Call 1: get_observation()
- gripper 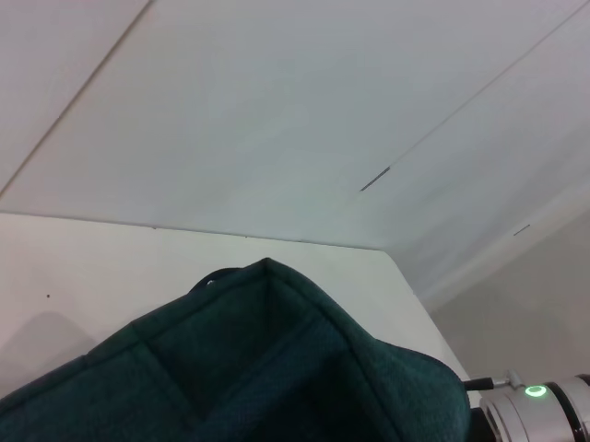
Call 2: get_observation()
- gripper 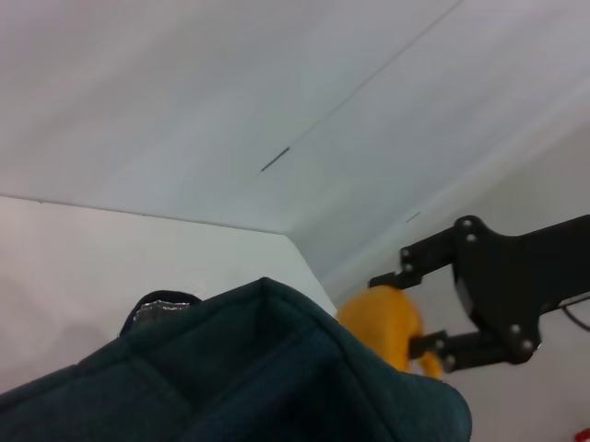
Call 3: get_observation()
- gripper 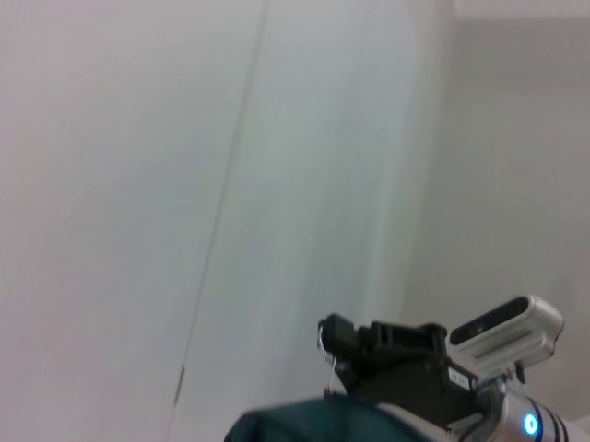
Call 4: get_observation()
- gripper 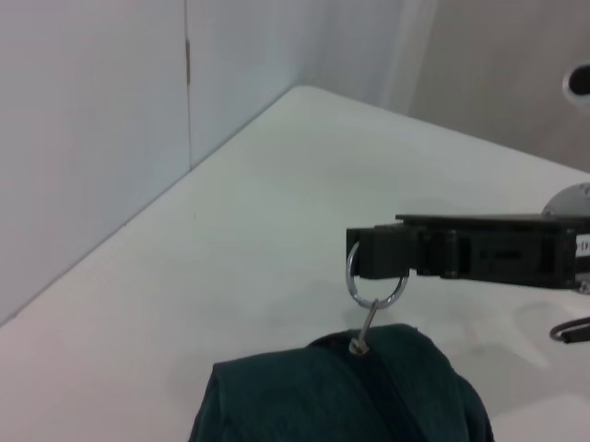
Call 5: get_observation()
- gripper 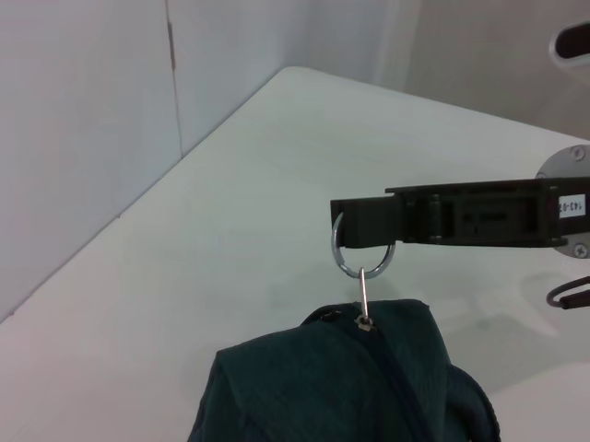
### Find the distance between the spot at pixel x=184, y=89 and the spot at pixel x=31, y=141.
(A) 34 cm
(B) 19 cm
B

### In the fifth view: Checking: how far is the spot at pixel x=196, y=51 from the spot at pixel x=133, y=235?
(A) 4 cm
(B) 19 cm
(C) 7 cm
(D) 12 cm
B

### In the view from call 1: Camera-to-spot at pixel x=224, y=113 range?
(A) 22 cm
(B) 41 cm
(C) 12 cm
B

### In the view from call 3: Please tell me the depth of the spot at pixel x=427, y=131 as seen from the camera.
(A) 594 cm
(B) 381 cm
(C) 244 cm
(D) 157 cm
D

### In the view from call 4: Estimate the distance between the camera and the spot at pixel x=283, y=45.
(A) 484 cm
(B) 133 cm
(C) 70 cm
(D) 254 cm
C

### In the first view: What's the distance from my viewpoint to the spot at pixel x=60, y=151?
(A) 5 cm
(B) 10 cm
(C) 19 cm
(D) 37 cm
D

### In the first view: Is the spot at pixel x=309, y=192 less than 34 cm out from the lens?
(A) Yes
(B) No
B

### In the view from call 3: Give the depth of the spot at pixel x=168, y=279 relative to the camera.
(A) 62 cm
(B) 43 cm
A

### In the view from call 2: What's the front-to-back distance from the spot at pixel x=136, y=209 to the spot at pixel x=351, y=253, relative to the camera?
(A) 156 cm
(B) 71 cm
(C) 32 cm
B

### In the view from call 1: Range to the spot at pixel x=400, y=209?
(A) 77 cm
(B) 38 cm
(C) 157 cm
A

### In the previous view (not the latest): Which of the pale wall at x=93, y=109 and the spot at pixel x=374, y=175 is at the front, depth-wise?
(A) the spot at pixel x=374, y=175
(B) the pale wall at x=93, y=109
B

